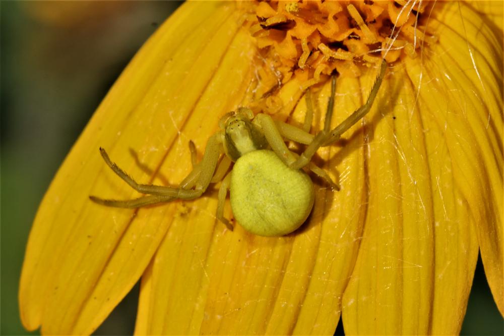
The yellow crab spider at pixel (255,169) is at a depth of 2.2 inches.
